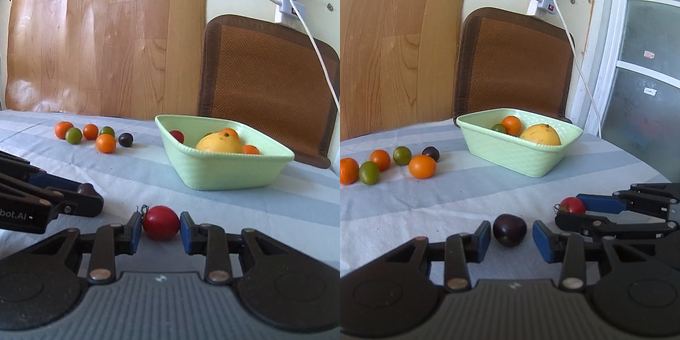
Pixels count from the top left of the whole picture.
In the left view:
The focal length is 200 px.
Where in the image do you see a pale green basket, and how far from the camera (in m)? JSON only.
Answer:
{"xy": [217, 169], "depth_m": 0.206}

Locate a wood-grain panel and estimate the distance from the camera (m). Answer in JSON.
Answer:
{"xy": [100, 50], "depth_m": 0.466}

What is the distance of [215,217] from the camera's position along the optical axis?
192 mm

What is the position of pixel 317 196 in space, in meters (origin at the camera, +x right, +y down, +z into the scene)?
(0.230, 0.040, 0.248)

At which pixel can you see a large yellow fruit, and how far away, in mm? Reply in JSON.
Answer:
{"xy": [219, 143], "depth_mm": 220}

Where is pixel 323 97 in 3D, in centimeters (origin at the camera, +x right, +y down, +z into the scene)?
(39.8, -18.3, 38.0)

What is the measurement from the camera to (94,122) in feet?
1.51

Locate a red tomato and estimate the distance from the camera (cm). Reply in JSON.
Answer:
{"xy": [161, 222], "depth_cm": 13.3}

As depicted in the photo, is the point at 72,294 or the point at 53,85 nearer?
the point at 72,294

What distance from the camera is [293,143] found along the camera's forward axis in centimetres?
45.7

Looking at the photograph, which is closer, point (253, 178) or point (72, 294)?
point (72, 294)

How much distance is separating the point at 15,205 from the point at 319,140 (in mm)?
611

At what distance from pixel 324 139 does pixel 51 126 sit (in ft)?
2.29

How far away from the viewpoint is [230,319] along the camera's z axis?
3.8cm

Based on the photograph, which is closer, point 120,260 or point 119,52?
point 120,260

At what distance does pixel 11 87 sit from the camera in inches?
22.42

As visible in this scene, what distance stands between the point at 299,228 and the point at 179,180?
0.517ft

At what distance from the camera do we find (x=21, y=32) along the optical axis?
45.9 cm

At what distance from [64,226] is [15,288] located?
0.419 ft

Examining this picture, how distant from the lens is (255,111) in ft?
1.46

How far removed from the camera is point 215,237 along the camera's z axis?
0.08 m
